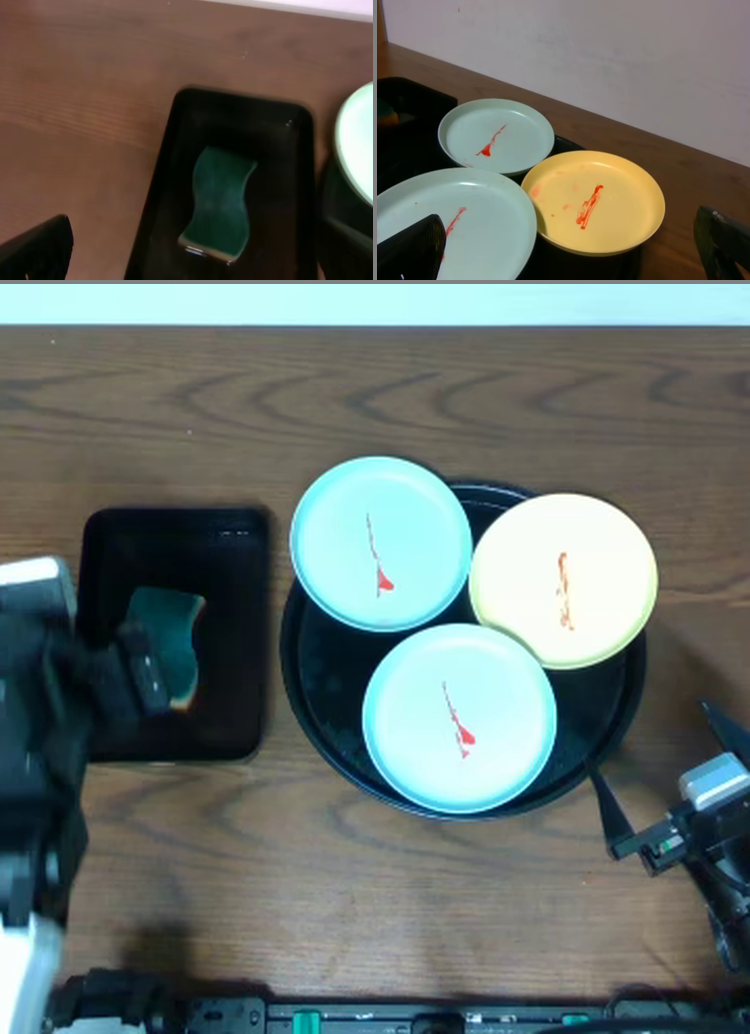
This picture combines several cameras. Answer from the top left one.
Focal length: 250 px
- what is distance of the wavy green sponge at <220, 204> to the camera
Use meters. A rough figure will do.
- 0.28 meters
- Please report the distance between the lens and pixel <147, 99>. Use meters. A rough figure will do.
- 0.39 meters
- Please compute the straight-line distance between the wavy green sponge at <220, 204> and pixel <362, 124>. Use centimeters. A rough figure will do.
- 21 centimeters
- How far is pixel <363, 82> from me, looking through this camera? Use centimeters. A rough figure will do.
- 39 centimeters
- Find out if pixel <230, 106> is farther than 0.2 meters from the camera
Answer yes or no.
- Yes
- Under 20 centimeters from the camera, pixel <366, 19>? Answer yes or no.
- No
